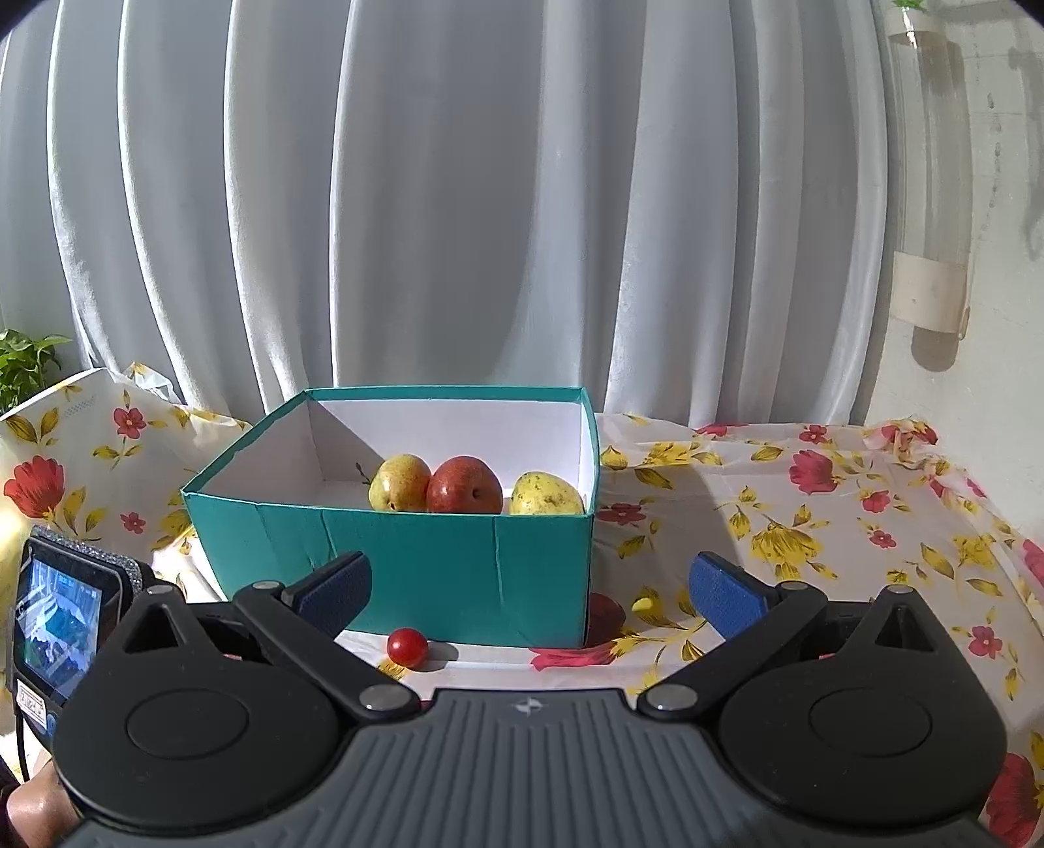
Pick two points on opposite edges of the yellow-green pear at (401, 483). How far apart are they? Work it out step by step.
True size ≈ 5.4 cm
Endpoints: (370, 483), (429, 483)
Size in pixels = 429 - 370 = 59 px
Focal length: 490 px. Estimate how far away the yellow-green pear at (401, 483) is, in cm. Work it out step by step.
Distance = focal length · true size / size in pixels = 490 · 5.4 / 59 = 44.8 cm
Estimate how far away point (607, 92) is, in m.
0.447
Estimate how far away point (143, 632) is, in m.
0.061
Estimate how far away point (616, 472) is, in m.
0.513
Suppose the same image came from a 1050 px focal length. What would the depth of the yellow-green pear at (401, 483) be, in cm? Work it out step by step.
Distance = focal length · true size / size in pixels = 1050 · 5.4 / 59 = 96.1 cm
